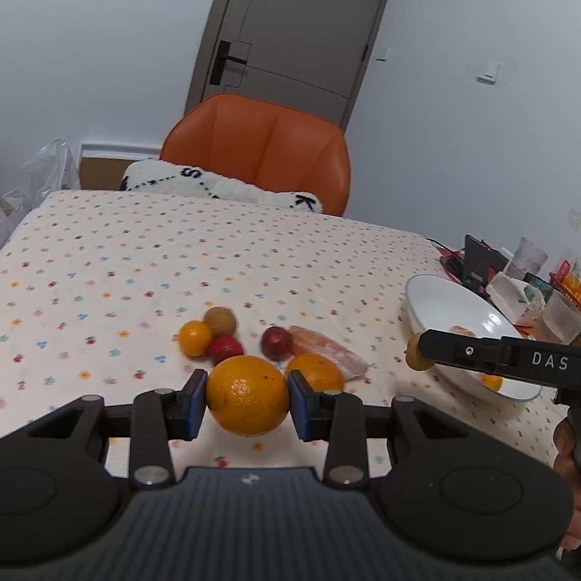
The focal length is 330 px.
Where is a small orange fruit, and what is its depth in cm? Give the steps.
Pixel: (195, 337)
Edges: (187, 356), (201, 320)
Size in pixels = sqrt((201 - 187)^2 + (356 - 320)^2) = 39 px
Actual size: about 2.7 cm
Depth = focal length * actual size / size in pixels = 330 * 2.7 / 39 = 22.8 cm
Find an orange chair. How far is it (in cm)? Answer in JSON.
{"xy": [261, 147], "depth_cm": 79.7}
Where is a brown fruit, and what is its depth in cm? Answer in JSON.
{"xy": [220, 322], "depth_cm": 24.5}
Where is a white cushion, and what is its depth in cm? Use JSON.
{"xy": [222, 186], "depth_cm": 72.8}
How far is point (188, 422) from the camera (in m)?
0.10
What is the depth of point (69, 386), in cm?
18.4
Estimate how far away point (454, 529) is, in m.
0.04
